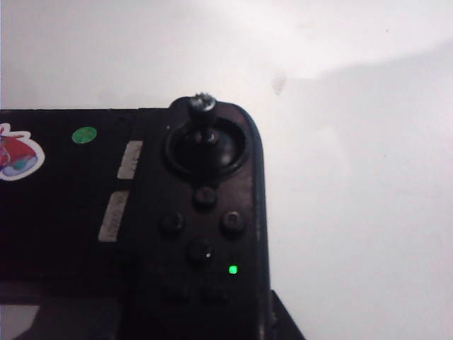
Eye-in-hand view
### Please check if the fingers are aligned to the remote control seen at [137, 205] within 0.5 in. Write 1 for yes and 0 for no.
0

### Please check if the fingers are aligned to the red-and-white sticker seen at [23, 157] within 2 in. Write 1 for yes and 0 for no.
0

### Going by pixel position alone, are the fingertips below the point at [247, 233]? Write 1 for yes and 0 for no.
1.

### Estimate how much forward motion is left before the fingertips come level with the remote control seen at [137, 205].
Around 1.3 cm to go.

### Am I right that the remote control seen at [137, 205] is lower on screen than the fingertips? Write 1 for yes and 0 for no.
0.

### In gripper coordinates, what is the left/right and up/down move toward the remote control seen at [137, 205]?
Aligning the claw with the remote control seen at [137, 205] in the gripper's frame takes 1.9 cm left and 2.3 cm up.

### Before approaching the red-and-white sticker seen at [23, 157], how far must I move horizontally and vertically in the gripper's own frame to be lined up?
Move the gripper 7.2 cm left and 2.0 cm up.

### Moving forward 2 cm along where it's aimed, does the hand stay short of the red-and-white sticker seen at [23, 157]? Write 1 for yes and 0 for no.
1

